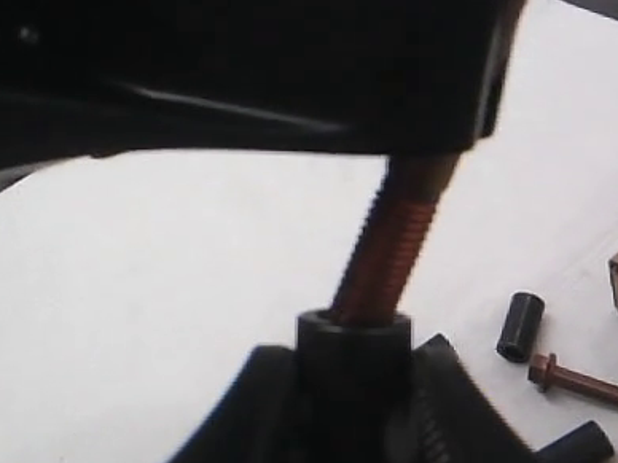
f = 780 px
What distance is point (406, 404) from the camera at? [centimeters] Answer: 11.1
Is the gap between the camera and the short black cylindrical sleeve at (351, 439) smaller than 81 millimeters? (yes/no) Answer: No.
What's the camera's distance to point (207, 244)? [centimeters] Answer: 54.6
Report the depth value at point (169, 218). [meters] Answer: 0.579
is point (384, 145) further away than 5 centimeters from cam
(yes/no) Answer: Yes.
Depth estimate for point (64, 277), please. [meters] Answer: 0.573
